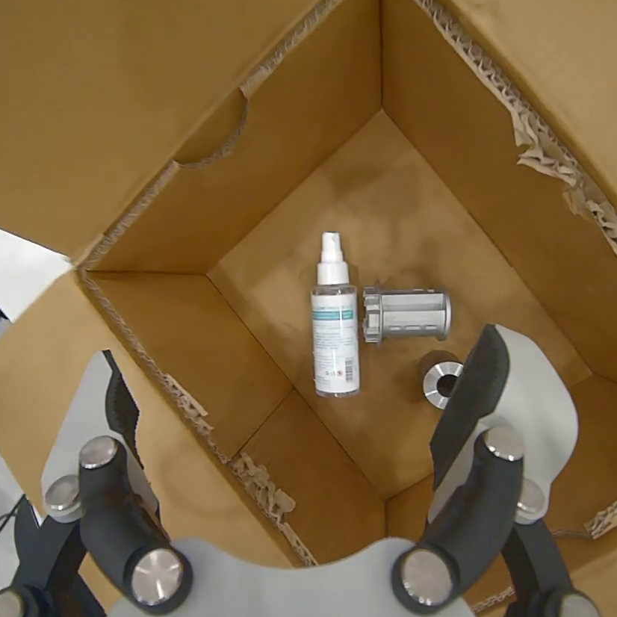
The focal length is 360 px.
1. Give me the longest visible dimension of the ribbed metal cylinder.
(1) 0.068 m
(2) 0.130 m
(1) 0.068 m
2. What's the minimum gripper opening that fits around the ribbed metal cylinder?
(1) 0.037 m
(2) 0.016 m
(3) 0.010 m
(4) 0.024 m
(1) 0.037 m
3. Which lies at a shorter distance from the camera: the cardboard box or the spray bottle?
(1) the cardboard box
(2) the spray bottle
(1) the cardboard box
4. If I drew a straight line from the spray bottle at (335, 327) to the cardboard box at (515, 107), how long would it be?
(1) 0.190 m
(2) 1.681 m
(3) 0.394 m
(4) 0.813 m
(1) 0.190 m
